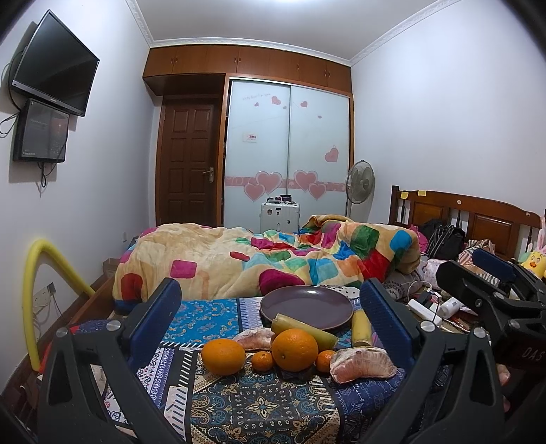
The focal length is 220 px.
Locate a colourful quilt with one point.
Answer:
(263, 258)

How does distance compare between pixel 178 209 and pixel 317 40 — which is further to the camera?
pixel 178 209

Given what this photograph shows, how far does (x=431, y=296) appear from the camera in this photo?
683mm

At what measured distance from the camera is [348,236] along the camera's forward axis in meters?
0.983

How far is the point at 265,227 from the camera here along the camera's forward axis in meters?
1.998

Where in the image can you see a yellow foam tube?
(29, 290)

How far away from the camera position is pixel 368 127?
2.049 m

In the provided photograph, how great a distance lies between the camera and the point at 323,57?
207.6 centimetres

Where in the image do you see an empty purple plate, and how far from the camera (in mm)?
[305, 306], 449 mm

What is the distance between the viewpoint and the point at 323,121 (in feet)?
7.465

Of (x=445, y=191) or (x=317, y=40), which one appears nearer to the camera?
(x=445, y=191)

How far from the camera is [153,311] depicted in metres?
0.077

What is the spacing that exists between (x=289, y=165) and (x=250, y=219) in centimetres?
72.6

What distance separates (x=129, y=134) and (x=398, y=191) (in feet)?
8.892

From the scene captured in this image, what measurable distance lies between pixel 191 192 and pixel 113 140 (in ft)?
4.422

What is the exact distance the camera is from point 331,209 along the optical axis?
2454mm

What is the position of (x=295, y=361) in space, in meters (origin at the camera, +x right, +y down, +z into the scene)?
(0.030, 0.185, 0.242)

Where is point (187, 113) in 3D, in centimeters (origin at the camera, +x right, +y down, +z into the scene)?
(-115.5, -147.4, 250.8)

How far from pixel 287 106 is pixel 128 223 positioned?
218.0 cm

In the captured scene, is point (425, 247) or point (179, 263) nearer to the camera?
point (179, 263)
